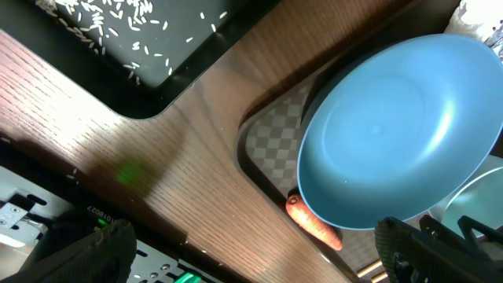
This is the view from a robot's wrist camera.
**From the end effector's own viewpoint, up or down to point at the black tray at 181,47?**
Up

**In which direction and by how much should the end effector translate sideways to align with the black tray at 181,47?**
Left by 55 mm

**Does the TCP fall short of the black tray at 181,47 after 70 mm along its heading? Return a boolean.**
True

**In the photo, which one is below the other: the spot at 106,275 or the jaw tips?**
The spot at 106,275

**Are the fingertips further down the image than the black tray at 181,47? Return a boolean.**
True

